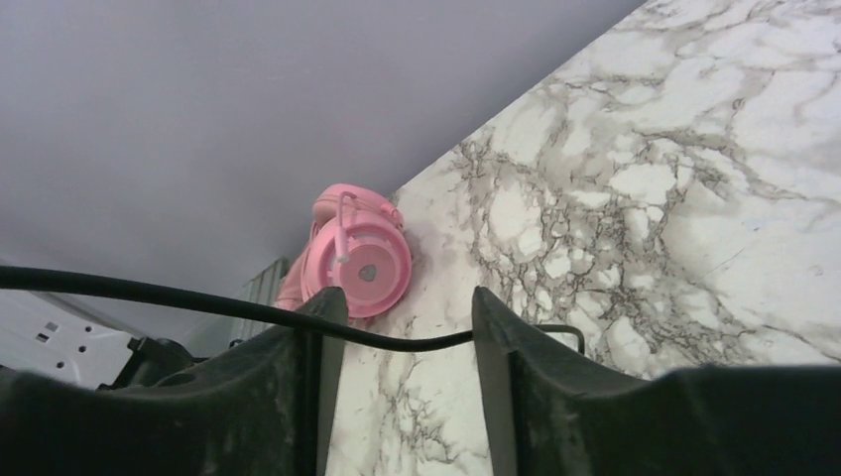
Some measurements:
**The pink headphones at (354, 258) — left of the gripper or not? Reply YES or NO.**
YES

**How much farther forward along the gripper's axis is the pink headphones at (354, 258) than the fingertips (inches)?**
6.5 inches

